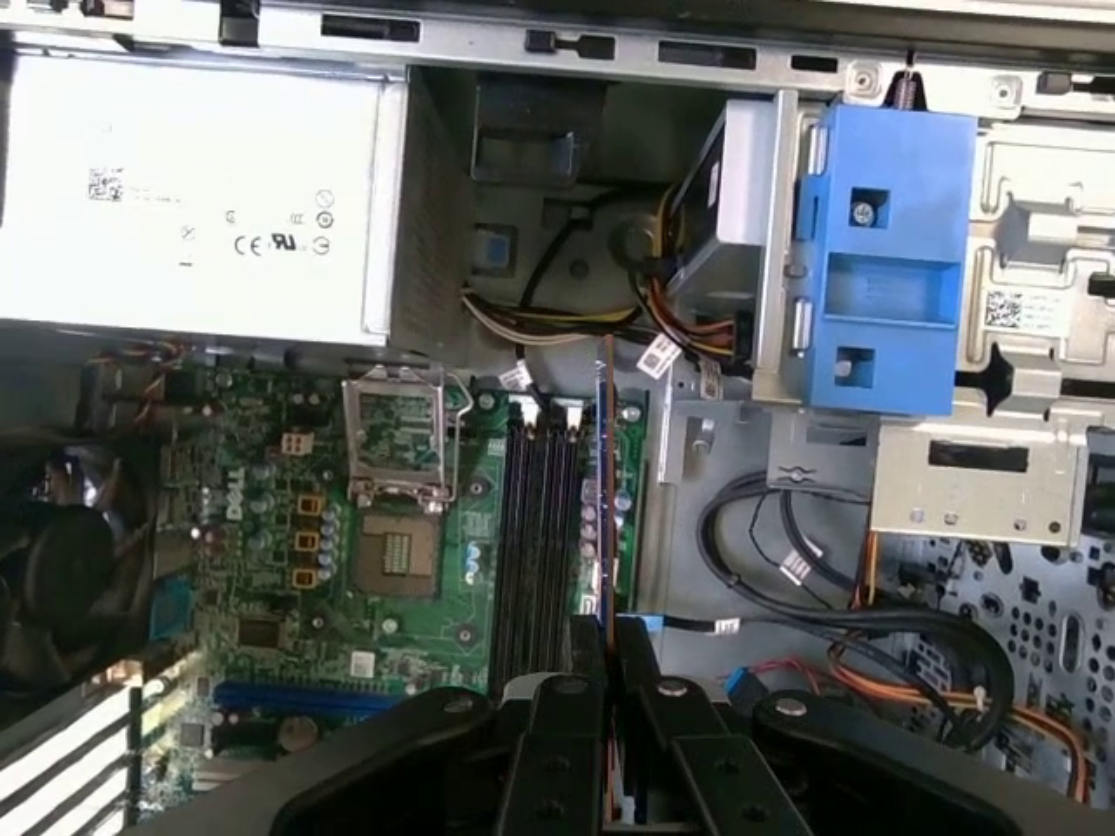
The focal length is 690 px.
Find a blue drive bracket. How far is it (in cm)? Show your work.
Location: (880, 235)
Edges: (866, 409), (892, 110)
Span in pixels = √((892 - 866)² + (409 - 110)²) = 300 px
Physical span ≈ 8.1 cm
Distance = focal length · physical span / span in pixels = 690 · 8.1 / 300 = 18.6 cm
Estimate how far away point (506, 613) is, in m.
0.342
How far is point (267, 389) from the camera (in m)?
0.343
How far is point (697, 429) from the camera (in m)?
0.351
